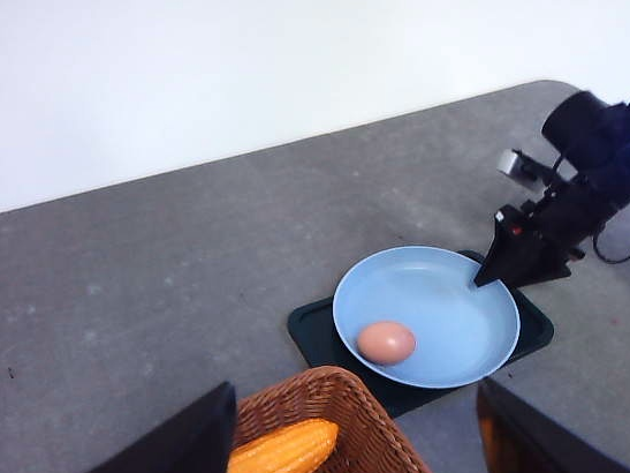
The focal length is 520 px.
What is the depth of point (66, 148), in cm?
70.3
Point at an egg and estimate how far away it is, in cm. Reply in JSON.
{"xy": [386, 343], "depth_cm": 52.7}
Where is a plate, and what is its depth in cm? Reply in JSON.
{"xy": [465, 324], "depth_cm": 60.1}
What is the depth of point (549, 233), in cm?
54.9
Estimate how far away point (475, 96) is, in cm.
106.9
